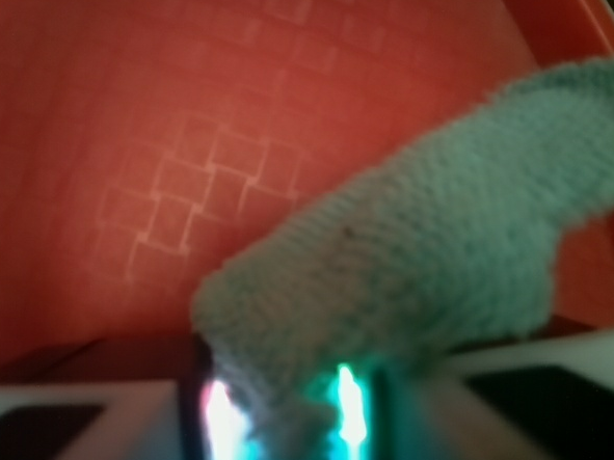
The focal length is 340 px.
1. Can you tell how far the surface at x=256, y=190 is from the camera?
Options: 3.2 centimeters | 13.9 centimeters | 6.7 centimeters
6.7 centimeters
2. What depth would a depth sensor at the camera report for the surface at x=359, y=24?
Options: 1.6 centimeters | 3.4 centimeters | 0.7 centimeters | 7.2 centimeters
7.2 centimeters
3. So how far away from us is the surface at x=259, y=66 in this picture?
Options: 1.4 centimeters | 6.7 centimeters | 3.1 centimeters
6.7 centimeters
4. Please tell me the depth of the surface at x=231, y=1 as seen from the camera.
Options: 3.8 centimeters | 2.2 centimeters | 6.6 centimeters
6.6 centimeters
